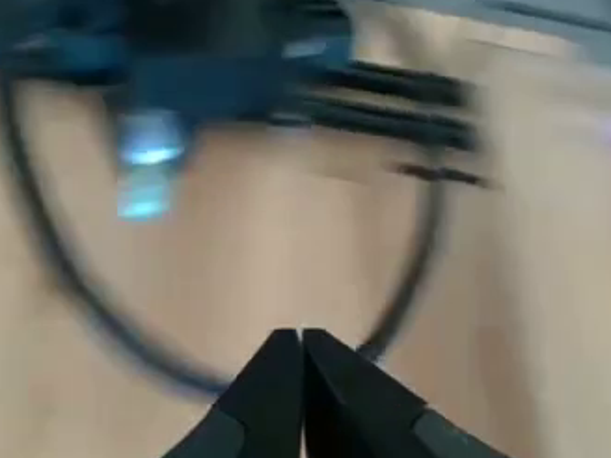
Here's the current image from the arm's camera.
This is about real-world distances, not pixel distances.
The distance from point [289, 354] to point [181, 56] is 13 cm.
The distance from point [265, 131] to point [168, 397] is 27 cm.
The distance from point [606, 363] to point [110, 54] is 32 cm.
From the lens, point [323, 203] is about 55 cm away.
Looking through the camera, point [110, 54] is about 22 cm away.
